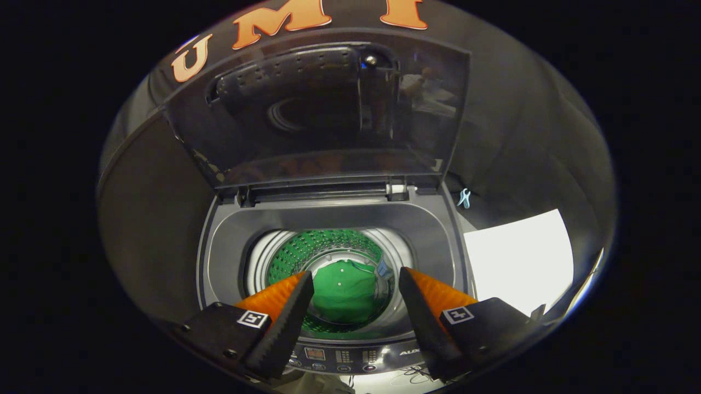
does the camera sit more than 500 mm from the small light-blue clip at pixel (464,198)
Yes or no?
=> yes
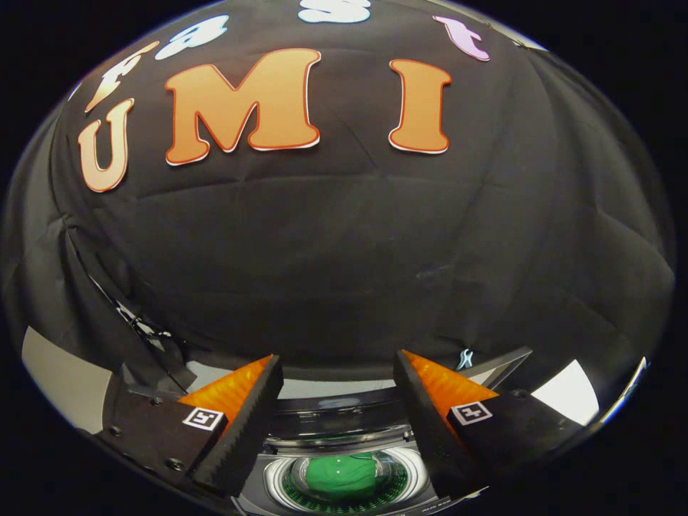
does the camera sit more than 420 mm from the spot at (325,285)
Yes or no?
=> yes
